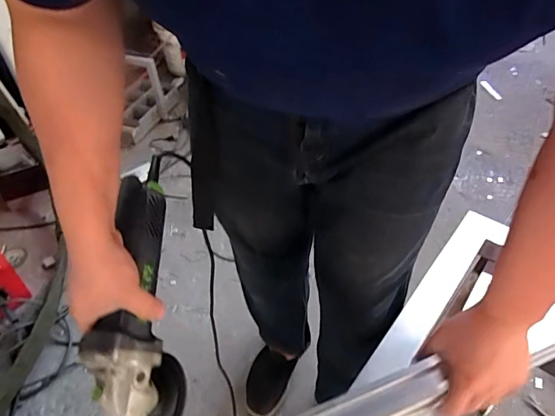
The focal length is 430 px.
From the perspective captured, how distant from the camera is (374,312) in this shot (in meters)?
0.660

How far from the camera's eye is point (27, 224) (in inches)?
62.24

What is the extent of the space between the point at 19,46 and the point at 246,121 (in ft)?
0.816

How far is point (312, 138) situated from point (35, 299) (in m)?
1.204

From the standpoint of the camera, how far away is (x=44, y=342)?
1206 mm

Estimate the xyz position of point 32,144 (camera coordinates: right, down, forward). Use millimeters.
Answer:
(-954, -248, 1694)

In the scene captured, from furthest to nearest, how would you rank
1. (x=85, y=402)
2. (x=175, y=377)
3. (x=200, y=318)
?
(x=200, y=318)
(x=85, y=402)
(x=175, y=377)

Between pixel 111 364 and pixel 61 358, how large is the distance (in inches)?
36.20

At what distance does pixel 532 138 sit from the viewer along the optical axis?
176.9cm

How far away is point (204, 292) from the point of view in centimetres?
131.7

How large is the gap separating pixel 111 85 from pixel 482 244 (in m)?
0.676

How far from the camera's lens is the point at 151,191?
0.522 m

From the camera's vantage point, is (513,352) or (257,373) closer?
(513,352)

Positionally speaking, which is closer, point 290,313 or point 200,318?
point 290,313

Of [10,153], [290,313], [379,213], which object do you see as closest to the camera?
[379,213]

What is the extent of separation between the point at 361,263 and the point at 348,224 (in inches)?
2.65

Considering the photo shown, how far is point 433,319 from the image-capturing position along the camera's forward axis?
68.4cm

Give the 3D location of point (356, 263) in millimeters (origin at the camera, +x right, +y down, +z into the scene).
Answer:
(115, 80, 624)

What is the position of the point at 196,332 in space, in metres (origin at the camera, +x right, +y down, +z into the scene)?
(-0.227, 0.352, 1.209)

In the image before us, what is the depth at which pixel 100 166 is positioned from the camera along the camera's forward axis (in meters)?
0.434

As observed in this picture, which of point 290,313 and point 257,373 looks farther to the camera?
point 257,373

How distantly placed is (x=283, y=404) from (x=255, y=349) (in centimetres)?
17.0

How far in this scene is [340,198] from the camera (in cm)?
57.9
